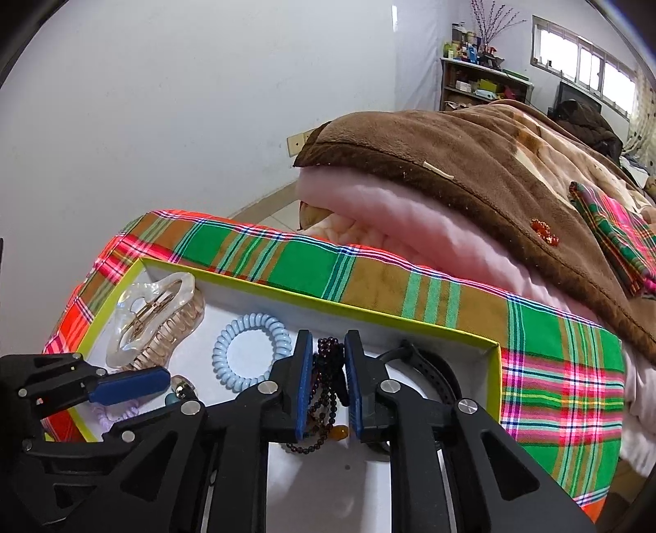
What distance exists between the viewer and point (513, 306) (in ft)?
0.501

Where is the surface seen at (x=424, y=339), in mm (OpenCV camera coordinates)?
(53, 35, 127)

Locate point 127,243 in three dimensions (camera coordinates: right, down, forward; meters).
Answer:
(-0.250, -0.040, 0.244)

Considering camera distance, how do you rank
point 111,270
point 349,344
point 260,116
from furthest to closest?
point 260,116, point 111,270, point 349,344

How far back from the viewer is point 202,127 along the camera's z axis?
2.164ft

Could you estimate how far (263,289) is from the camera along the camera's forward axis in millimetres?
148

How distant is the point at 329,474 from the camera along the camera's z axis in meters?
0.102

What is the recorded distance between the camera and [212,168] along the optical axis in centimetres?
77.8

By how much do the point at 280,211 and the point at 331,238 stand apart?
815 mm

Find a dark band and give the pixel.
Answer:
[435,369]

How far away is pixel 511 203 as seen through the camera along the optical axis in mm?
258

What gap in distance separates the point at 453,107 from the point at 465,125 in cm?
174.4

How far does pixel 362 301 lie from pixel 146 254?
23.3cm

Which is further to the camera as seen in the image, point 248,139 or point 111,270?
point 248,139

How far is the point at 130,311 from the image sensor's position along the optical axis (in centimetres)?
13.6

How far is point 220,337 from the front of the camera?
0.155 meters

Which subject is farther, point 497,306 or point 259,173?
point 259,173

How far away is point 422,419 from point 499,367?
0.072m
